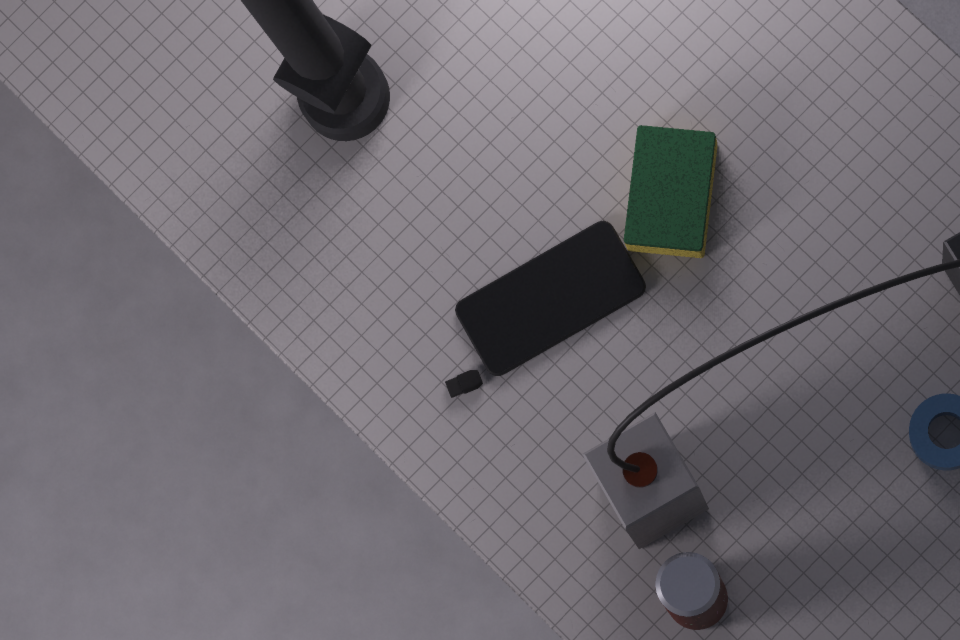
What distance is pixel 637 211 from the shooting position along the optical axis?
2896 millimetres

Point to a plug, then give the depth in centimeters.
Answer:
[464, 383], 291.4 centimeters

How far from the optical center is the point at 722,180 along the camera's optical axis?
9.609 ft

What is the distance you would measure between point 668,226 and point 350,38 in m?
0.32

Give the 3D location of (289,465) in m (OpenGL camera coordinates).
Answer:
(-0.218, -0.166, -3.814)

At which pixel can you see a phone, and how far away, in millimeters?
(550, 298), 2920 millimeters

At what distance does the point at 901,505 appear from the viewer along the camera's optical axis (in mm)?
2859

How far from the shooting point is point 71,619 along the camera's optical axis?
12.511 ft

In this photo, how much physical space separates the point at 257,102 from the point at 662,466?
53.5 cm

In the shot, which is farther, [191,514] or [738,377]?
[191,514]

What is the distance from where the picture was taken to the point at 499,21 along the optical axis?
298.0cm

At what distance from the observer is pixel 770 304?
2.90 metres

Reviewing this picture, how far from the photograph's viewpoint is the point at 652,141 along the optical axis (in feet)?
9.53

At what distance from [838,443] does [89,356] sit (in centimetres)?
125.1

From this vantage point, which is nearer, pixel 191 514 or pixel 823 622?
pixel 823 622

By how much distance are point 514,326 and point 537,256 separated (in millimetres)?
65

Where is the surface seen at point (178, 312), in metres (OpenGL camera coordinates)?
(-0.349, 0.009, -3.863)

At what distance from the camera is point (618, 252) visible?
9.581 ft
